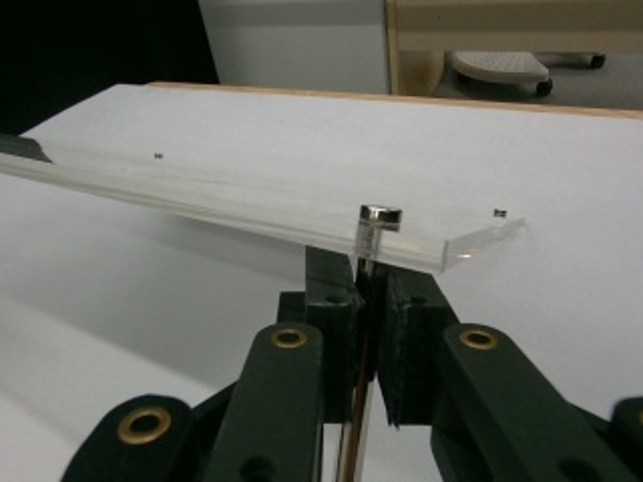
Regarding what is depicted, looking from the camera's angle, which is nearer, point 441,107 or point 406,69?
point 441,107

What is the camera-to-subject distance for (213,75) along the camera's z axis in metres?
1.469

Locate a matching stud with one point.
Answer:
(380, 213)

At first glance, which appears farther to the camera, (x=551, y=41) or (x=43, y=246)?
(x=551, y=41)

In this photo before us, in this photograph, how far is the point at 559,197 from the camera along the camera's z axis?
0.291 metres

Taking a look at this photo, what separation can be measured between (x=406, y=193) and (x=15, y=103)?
1037mm

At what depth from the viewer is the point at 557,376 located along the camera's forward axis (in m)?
0.196

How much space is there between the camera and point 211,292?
273 mm

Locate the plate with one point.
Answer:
(195,197)

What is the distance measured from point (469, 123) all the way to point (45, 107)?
104.4 centimetres

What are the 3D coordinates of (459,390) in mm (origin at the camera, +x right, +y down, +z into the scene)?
(20, 22, 63)

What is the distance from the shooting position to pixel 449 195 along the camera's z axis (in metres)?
0.310

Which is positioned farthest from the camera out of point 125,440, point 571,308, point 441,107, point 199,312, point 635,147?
point 441,107

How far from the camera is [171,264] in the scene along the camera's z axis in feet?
0.984

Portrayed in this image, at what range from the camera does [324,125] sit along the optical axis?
1.405 feet

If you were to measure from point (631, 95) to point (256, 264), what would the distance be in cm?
174.3

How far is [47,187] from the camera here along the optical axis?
1.374ft

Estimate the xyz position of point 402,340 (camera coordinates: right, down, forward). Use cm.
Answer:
(1.4, 1.7, 7.6)

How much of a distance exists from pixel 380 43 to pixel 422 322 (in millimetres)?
1457
